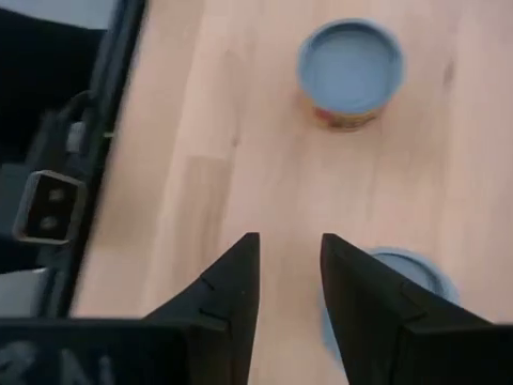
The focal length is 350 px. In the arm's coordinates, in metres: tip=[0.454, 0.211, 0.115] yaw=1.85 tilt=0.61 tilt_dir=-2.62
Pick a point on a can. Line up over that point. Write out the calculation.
Can: at (350, 70)
Where the gripper would land: (304, 261)
Offset right in the image ≈ 0.032 m
Offset up in the image ≈ 0.115 m
Image right, in the arm's axes = (cos(yaw), sin(yaw)) = (cos(1.85), sin(1.85)) = (-0.276, 0.961)
Image up, in the arm's axes = (-sin(yaw), cos(yaw)) = (-0.961, -0.276)
Move = offset right * image right + offset up * image up = 0.032 * (-0.276, 0.961) + 0.115 * (-0.961, -0.276) = (-0.119, -0.001) m
Goal = tip + move = (0.454, 0.211) + (-0.119, -0.001) = (0.335, 0.210) m
Length of the move = sqrt((-0.119)^2 + (-0.001)^2) = 0.119 m
Lined up before the move (within 0.02 m)? 0.119 >= 0.02, so no
